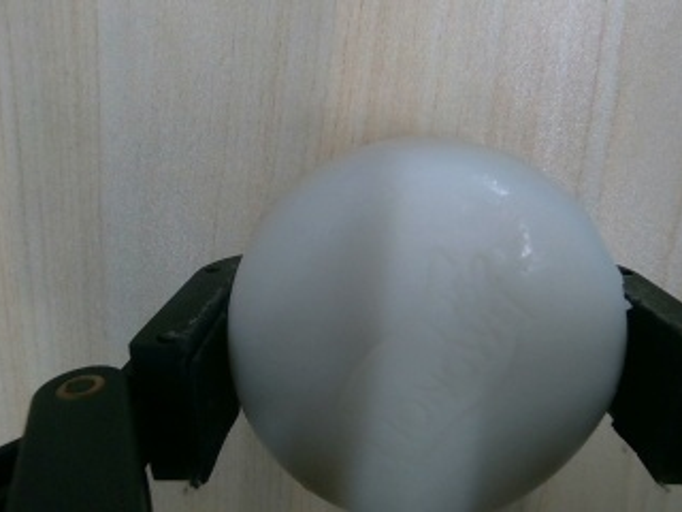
The depth of the spot at pixel (145, 169) is 0.104 meters.
Behind the spot at pixel (486, 357), at a greater camera distance, sits the spot at pixel (448, 124), by 0.033 meters.
The spot at pixel (156, 135) has a depth from the camera of 0.102 meters.
